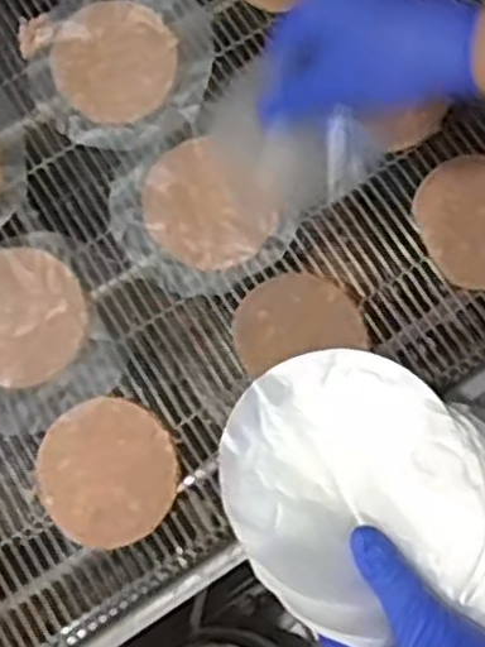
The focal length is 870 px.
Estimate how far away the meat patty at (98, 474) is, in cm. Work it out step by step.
Endpoints: (107, 396), (107, 551)
Actual size: about 9.2 cm
Size in the image = 551 - 396 = 155 px
Depth = focal length * actual size / size in the image = 870 * 9.2 / 155 = 51.6 cm
